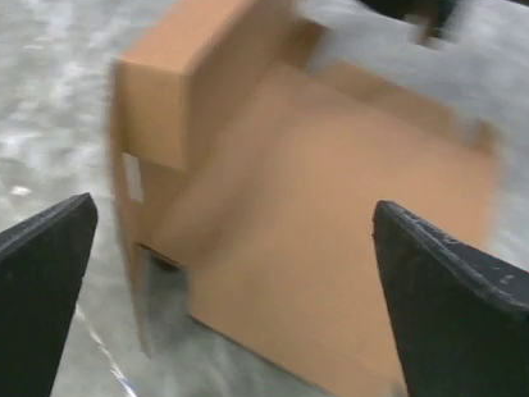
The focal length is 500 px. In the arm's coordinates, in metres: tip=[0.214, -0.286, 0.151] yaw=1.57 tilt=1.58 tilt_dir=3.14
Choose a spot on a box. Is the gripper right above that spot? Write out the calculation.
Box: at (255, 163)
Where the gripper would land: (177, 356)
Offset right in the picture ≈ 0.039 m
Offset up in the picture ≈ 0.128 m
Picture right, in the arm's axes = (cos(yaw), sin(yaw)) = (cos(1.57), sin(1.57)) = (0.001, 1.000)
Picture up, in the arm's axes = (-sin(yaw), cos(yaw)) = (-1.000, 0.001)
Move = offset right × picture right + offset up × picture up = 0.039 × (0.001, 1.000) + 0.128 × (-1.000, 0.001) = (-0.128, 0.039) m
Goal = tip + move = (0.214, -0.286) + (-0.128, 0.039) = (0.086, -0.247) m
Length of the move = √((-0.128)² + 0.039²) = 0.134 m
Lined up (within 0.02 m)? 0.134 ≥ 0.02, so no
